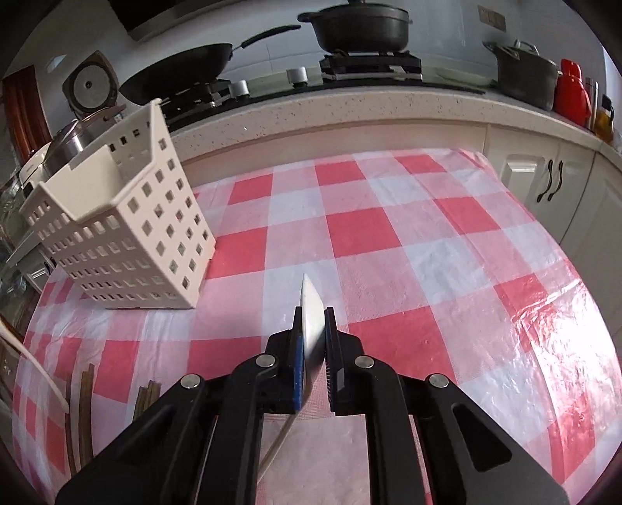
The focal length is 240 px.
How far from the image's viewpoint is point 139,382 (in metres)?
0.128

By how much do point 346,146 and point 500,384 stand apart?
319 mm

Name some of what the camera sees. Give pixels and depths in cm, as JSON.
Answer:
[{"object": "basket", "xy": [128, 232], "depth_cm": 10.8}]

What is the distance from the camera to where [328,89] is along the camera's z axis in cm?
29.7

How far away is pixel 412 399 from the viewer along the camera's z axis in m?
0.065

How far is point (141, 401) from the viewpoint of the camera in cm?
11.4

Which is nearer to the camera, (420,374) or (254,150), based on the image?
(420,374)

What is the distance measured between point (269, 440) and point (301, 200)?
8.62 inches

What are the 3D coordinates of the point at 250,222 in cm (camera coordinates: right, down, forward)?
(-6.3, -3.5, 23.7)

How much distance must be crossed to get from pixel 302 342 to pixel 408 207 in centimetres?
17.9

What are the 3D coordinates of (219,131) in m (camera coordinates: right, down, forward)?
(-0.119, -0.160, 0.259)

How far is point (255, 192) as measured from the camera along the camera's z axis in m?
0.281

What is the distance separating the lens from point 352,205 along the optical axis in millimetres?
230

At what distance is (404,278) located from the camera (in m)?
0.162

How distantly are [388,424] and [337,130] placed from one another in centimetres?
31.8

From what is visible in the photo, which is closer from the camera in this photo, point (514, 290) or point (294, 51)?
point (514, 290)

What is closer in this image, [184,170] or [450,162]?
[450,162]

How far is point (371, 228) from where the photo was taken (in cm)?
20.4
